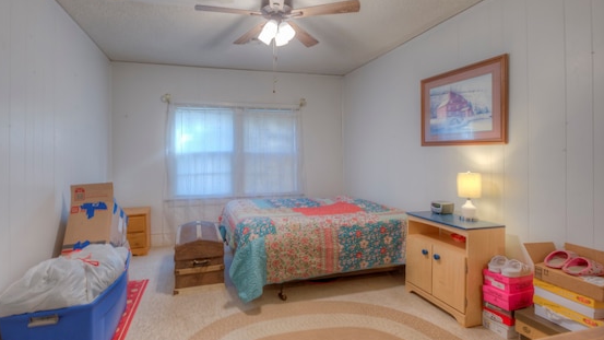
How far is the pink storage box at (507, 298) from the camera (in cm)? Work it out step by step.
Edge pixels: (482, 297), (533, 300)
True size ~ 35.1 cm
Size in pixels = sqrt((533 - 482)**2 + (300 - 297)**2) = 51 px
Focal length ~ 270 px
Distance = focal length * true size / size in pixels = 270 * 35.1 / 51 = 185.8 cm
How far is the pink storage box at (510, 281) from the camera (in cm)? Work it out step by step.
Edge pixels: (483, 278), (533, 285)
True size ~ 35.1 cm
Size in pixels = sqrt((533 - 483)**2 + (285 - 278)**2) = 50 px
Distance = focal length * true size / size in pixels = 270 * 35.1 / 50 = 189.5 cm
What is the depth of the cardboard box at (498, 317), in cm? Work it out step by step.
Edge pixels: (482, 310), (514, 322)
True size ~ 23.9 cm
Size in pixels = sqrt((514 - 482)**2 + (322 - 310)**2) = 34 px
Distance = focal length * true size / size in pixels = 270 * 23.9 / 34 = 189.8 cm
